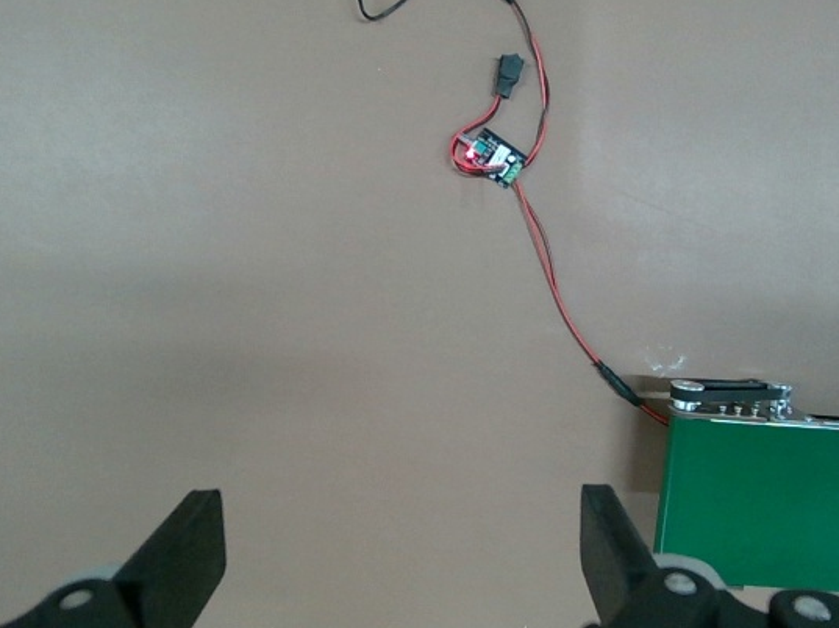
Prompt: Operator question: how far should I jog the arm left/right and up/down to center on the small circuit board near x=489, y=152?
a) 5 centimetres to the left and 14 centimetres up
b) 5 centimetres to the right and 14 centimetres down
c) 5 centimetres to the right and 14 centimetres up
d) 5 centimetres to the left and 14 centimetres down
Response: c

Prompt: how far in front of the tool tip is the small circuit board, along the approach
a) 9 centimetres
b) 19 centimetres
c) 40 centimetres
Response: c

